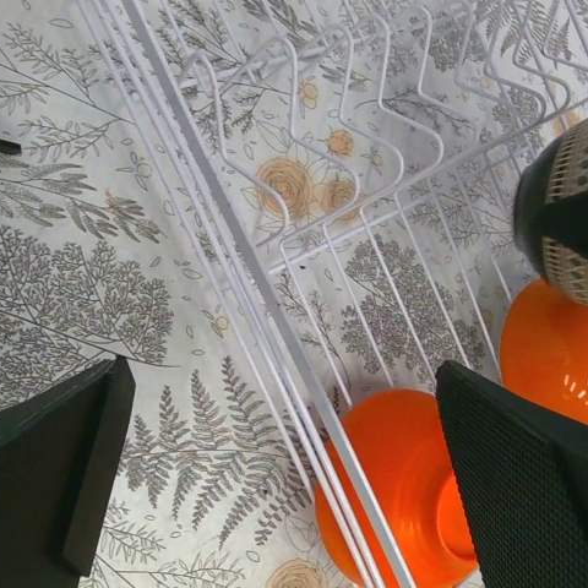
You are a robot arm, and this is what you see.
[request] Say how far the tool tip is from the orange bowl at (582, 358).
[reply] 25.1 cm from the fingertips.
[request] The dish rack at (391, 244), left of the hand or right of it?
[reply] Should be right.
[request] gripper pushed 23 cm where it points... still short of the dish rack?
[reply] No
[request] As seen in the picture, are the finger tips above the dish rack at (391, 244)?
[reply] No.
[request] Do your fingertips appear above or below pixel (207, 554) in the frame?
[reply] In the frame, the fingertips are above pixel (207, 554).
